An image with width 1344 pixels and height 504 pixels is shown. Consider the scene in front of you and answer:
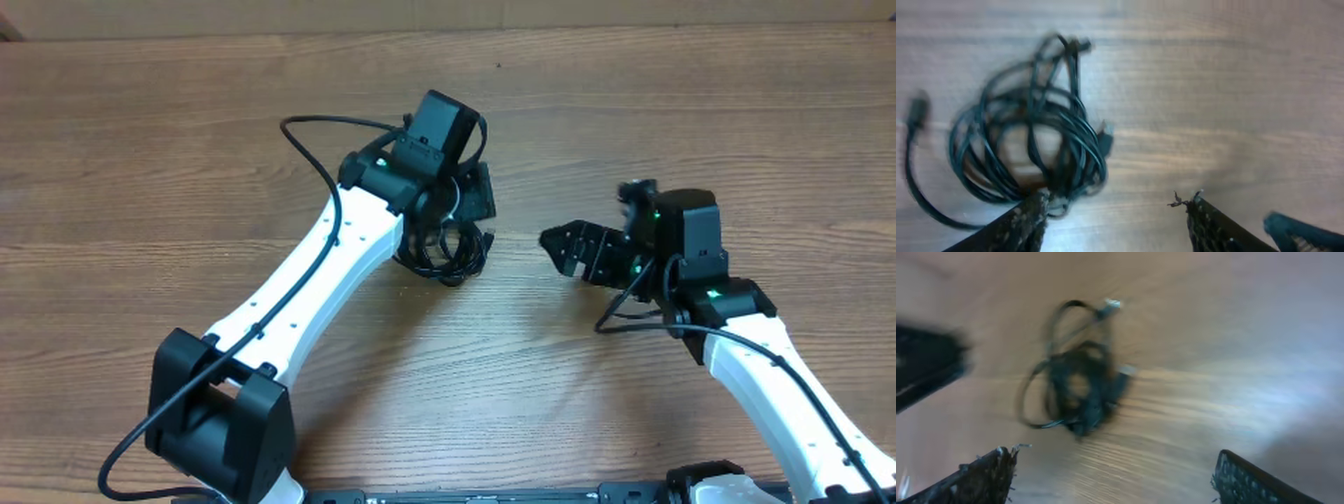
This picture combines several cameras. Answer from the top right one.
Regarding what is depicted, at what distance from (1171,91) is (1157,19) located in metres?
0.081

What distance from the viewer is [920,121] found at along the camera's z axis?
7.31 inches

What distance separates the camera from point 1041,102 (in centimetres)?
20.7

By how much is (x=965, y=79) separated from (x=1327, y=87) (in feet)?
1.660

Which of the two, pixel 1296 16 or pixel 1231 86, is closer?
pixel 1231 86

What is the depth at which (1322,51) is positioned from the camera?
0.356 metres

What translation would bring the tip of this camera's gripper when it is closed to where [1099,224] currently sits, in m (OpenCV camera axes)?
(-0.023, 0.076, 0.158)

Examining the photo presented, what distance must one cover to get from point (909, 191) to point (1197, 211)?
0.759ft

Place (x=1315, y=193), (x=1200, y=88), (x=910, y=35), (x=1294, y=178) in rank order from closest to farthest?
1. (x=910, y=35)
2. (x=1200, y=88)
3. (x=1294, y=178)
4. (x=1315, y=193)

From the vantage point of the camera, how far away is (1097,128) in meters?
0.240

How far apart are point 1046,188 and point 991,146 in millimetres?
65

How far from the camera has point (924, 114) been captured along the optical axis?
0.186 metres

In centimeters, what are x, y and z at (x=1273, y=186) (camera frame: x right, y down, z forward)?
(23.7, 9.4, 35.0)

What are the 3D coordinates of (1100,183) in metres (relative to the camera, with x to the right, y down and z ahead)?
(-0.021, 0.061, 0.242)

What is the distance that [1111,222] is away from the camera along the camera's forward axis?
0.849 ft

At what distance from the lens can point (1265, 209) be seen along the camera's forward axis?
1.150 feet

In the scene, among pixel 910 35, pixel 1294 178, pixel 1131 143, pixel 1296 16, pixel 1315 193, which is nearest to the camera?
pixel 910 35

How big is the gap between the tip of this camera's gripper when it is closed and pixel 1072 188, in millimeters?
127

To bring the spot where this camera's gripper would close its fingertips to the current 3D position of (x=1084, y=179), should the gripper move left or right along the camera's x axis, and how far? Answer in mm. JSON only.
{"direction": "left", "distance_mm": 34}

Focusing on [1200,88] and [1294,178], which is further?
[1294,178]

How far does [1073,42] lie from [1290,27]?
12.39 inches

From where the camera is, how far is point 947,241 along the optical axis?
203mm

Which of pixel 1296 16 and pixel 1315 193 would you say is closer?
pixel 1296 16

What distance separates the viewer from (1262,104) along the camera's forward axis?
322 mm

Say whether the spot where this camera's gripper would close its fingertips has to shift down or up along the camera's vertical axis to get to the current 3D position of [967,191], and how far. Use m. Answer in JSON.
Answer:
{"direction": "down", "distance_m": 0.026}

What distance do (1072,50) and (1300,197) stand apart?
429 millimetres

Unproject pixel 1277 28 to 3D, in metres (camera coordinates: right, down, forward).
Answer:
(0.219, -0.137, 0.315)
